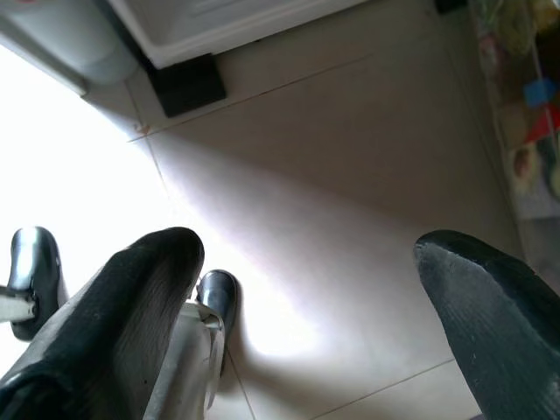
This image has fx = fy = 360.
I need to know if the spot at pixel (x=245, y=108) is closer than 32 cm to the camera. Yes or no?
No

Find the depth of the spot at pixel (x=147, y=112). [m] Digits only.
0.610

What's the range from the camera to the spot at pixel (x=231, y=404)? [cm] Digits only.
60.7

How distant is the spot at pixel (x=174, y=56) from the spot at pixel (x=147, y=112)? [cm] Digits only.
11.4

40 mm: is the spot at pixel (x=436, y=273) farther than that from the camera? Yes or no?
Yes

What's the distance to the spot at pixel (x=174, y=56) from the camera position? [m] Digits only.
0.552

